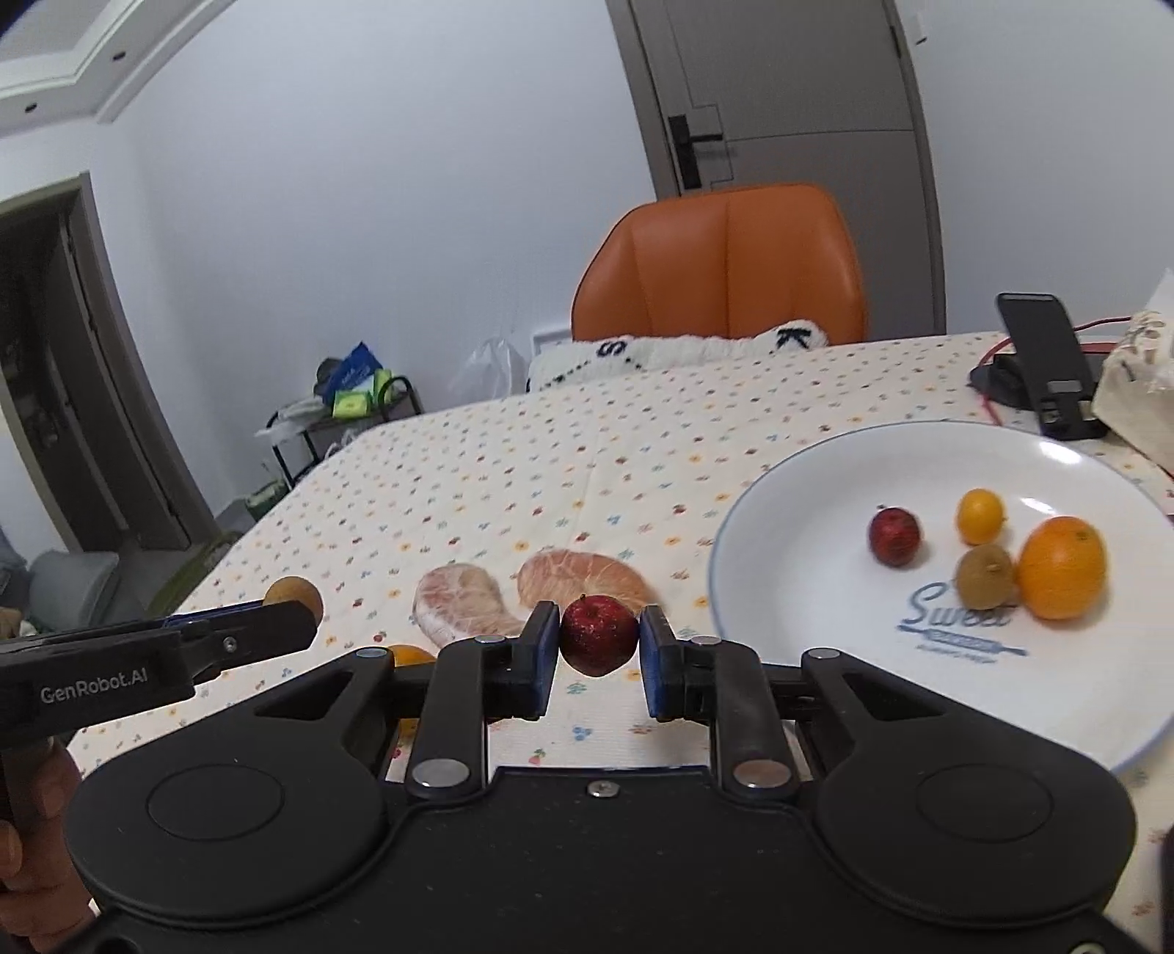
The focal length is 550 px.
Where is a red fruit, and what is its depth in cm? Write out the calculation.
Pixel: (596, 634)
Endpoints: (598, 595), (598, 676)
Apparent size = 676 - 595 = 81 px
Physical size: about 2.0 cm
Depth = focal length * physical size / apparent size = 550 * 2.0 / 81 = 13.6 cm
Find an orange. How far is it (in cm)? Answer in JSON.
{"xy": [1062, 571], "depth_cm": 14.6}
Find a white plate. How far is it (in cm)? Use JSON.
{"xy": [797, 581], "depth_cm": 21.6}
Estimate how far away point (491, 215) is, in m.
1.578
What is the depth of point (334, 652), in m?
0.261
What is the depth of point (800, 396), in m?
0.397
